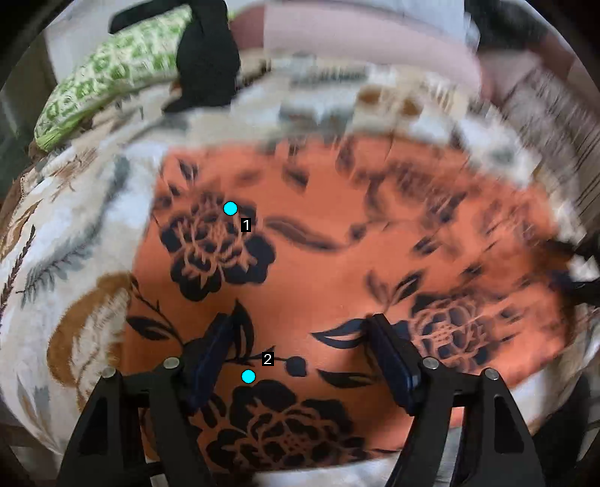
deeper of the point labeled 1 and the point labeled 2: point labeled 1
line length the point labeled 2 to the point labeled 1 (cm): 10
